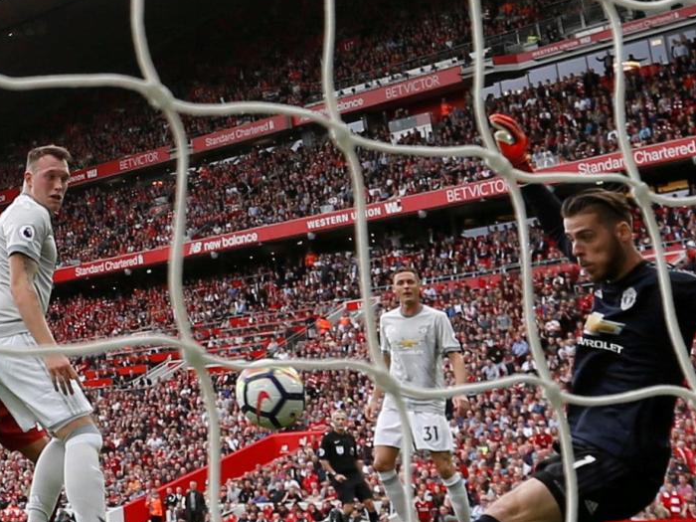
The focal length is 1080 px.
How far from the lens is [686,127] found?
23.2 meters

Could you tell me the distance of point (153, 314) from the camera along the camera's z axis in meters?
30.0

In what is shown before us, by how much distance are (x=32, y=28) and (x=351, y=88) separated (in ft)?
30.4

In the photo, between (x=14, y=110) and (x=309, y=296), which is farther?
(x=14, y=110)

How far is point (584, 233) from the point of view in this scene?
348 cm

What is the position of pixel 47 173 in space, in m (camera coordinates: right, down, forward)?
(-1.27, -0.37, 4.59)

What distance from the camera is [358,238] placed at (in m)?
2.19

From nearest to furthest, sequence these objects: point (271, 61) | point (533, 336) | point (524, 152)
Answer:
point (533, 336) < point (524, 152) < point (271, 61)

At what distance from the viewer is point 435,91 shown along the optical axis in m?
28.0

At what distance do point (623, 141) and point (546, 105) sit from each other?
24.2m

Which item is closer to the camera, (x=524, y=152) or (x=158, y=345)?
(x=158, y=345)

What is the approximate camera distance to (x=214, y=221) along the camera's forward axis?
30.3 meters

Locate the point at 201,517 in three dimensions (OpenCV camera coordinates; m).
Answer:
(-2.27, 3.96, 16.52)

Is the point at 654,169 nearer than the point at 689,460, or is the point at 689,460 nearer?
the point at 689,460

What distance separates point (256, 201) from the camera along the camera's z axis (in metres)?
29.9

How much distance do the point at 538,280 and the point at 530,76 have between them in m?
7.70

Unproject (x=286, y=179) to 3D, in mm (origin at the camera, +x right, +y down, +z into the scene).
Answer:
(-1694, -2252, 30041)

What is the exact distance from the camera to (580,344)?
3.69m

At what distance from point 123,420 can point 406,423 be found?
22816mm

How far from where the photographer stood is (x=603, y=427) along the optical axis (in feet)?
11.2

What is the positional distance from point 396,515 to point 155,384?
52.3ft

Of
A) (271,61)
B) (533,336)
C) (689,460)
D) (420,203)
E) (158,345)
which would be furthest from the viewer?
(271,61)

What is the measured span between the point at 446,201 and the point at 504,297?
168 inches
